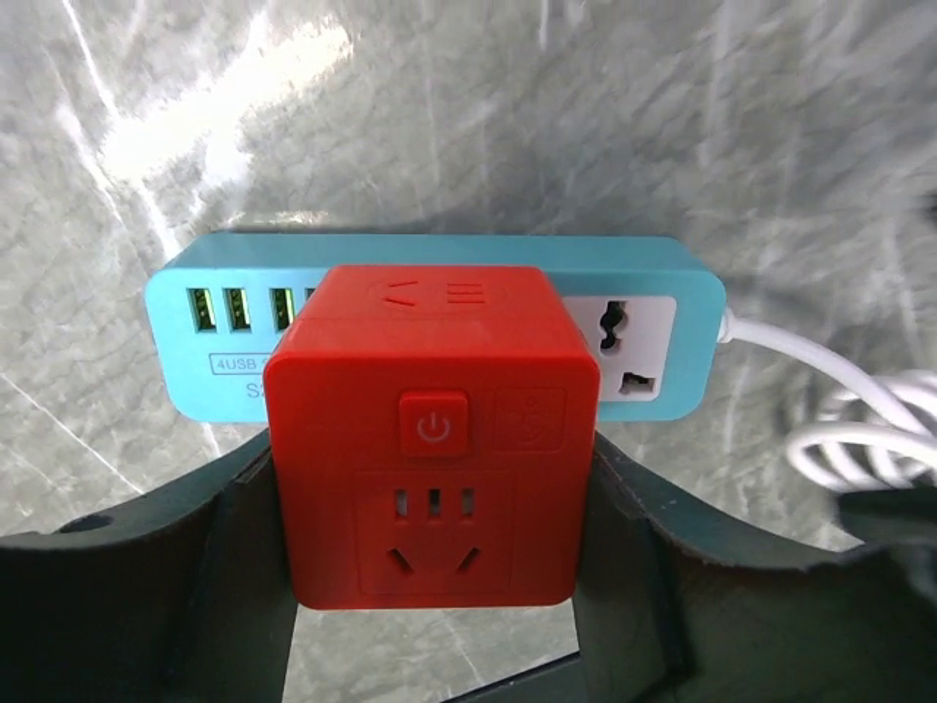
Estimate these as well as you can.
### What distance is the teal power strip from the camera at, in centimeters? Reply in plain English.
Somewhere near 15.7 centimeters.

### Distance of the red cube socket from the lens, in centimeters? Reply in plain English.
The camera is 9.9 centimeters from the red cube socket.

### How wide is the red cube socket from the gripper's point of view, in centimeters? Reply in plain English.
The red cube socket: about 5.8 centimeters.

